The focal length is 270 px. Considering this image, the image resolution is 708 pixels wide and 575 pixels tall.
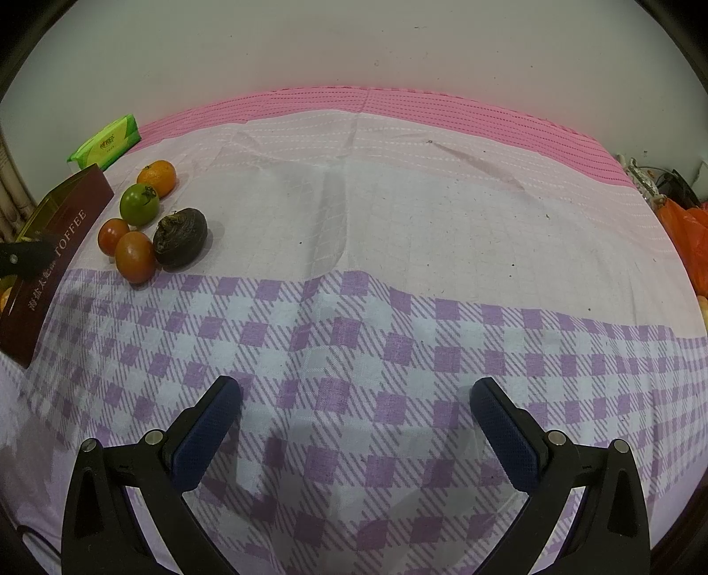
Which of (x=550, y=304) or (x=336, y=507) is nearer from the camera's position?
(x=336, y=507)

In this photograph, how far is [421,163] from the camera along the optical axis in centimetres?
20.4

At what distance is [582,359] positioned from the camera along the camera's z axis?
4.55 inches

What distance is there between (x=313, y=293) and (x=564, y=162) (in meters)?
0.36

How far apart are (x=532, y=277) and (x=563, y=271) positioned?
34mm

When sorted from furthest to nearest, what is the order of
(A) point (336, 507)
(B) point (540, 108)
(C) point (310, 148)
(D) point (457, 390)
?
(B) point (540, 108) → (C) point (310, 148) → (D) point (457, 390) → (A) point (336, 507)

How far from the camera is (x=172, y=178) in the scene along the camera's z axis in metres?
0.19

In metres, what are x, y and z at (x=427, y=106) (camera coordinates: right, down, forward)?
(0.099, -0.261, 0.294)

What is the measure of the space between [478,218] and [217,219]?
0.18 meters

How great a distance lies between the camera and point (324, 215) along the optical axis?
0.557 ft

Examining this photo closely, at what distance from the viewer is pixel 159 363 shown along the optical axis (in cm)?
11.7

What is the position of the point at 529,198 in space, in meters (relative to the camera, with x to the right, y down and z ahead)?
(0.150, -0.086, 0.188)

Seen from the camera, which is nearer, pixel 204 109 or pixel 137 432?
pixel 137 432

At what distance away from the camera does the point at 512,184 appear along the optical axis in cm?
19.7

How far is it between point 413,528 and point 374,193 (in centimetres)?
19.6

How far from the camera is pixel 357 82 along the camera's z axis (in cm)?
34.1

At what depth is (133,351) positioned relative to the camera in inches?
4.72

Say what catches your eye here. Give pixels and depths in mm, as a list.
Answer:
- fruits (179, 237): 138 mm
